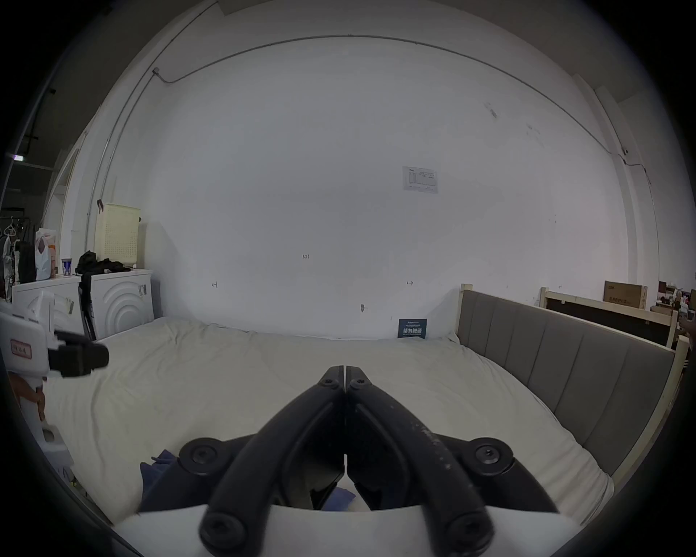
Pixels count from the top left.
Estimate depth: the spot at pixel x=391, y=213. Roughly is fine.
115 cm
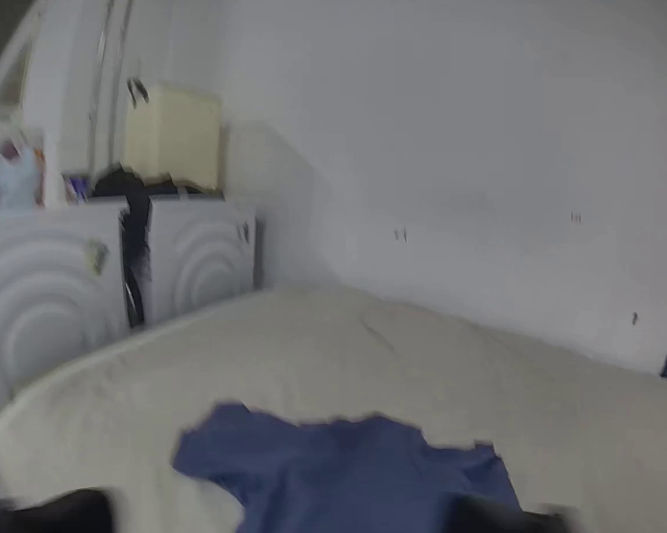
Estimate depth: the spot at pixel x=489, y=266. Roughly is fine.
116 cm
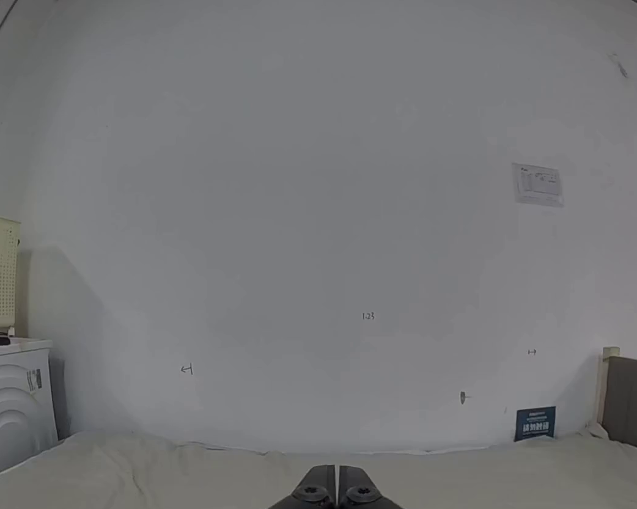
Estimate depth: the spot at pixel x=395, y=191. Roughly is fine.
121 cm
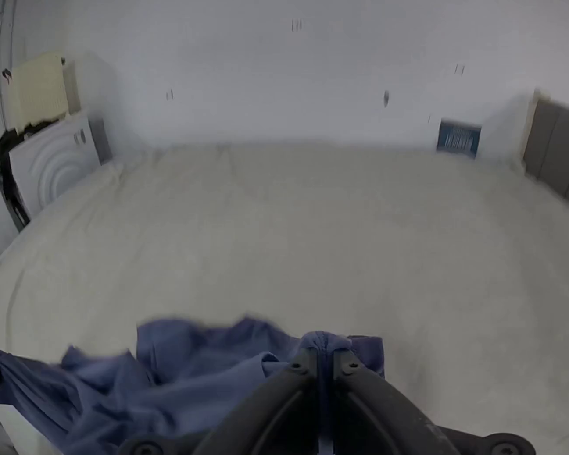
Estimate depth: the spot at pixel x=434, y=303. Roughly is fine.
28 cm
